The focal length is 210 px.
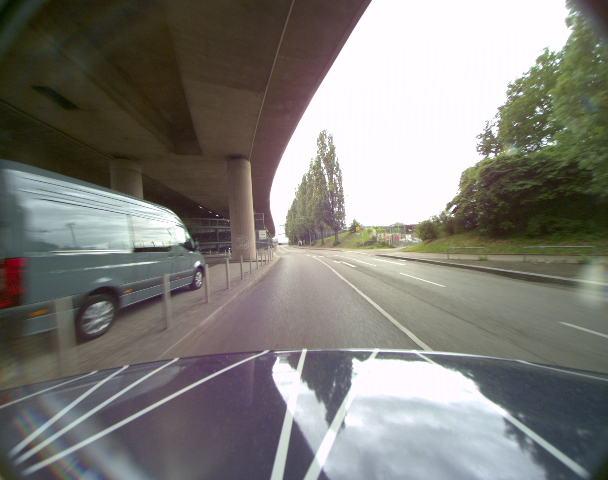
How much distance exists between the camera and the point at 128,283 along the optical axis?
4154 mm

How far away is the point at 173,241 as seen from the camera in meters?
5.84

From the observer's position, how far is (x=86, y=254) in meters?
3.38

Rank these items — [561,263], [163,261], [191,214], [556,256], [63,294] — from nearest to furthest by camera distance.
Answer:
[63,294] < [163,261] < [561,263] < [556,256] < [191,214]

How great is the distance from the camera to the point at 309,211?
56.9m

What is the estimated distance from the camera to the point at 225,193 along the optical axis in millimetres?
29682

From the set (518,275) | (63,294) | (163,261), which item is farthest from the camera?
(518,275)

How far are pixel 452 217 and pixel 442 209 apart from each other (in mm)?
1107

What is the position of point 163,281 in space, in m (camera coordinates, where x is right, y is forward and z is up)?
(-3.48, 5.27, -0.96)

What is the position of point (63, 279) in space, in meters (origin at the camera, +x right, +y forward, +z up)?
(-3.40, 3.01, -0.52)

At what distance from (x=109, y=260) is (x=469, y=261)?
49.8ft

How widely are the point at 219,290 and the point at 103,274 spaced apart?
402cm

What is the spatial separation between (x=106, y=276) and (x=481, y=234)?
2062 cm

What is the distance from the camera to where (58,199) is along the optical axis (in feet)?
10.2

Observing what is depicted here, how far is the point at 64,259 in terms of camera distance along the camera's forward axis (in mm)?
3055

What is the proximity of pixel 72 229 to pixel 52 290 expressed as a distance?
0.92 m

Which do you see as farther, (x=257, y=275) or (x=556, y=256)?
(x=556, y=256)

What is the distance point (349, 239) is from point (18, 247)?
44764 mm

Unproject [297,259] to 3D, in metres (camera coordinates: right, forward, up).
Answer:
(-0.74, 20.00, -1.61)

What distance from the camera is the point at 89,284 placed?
3379 millimetres

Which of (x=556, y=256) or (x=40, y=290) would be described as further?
(x=556, y=256)

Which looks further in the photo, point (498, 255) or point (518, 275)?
point (498, 255)

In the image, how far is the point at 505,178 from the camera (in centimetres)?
1313
